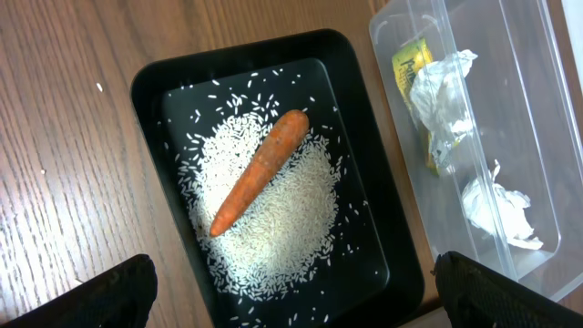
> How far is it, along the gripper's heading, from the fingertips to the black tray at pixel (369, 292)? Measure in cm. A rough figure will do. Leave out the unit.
14
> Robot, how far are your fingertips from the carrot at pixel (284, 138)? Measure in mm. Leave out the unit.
166
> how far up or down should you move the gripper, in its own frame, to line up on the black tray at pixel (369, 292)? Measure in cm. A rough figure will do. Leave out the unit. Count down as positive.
18
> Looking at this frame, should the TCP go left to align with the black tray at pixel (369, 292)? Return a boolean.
False
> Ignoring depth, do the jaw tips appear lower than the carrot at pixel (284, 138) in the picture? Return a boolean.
True
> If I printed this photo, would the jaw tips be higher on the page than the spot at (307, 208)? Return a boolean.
False
